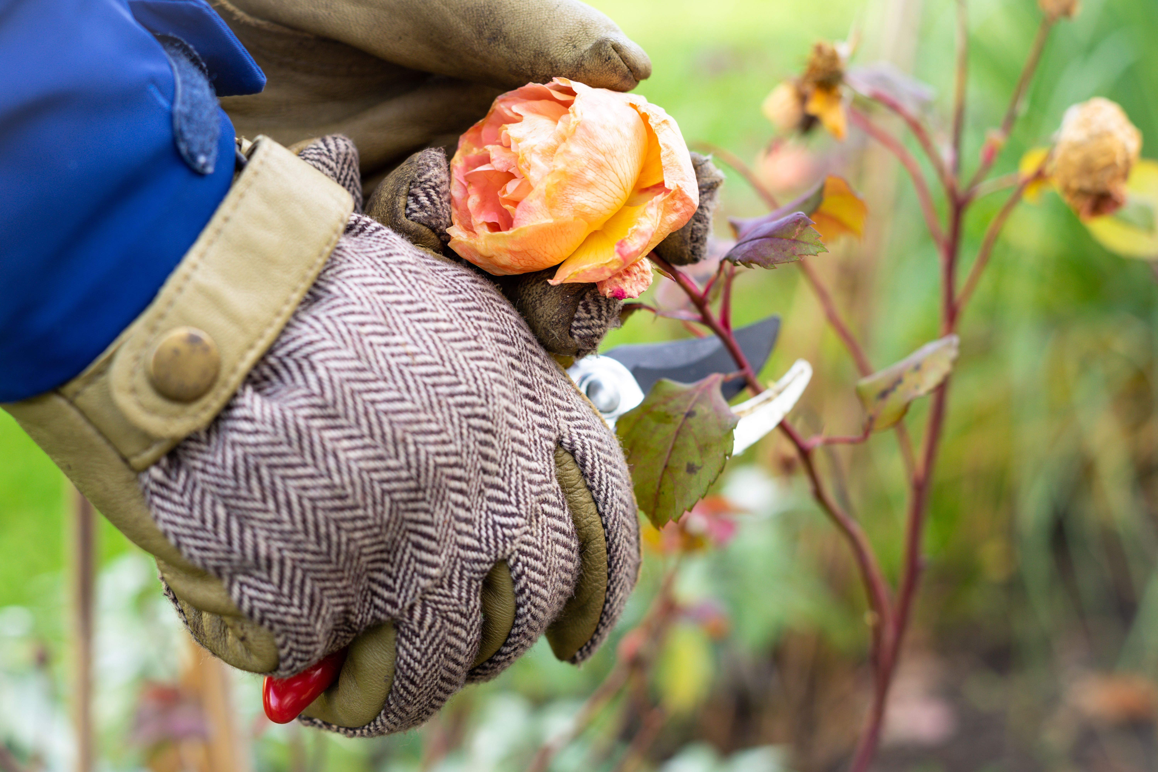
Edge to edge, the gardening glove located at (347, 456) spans 4 inches.
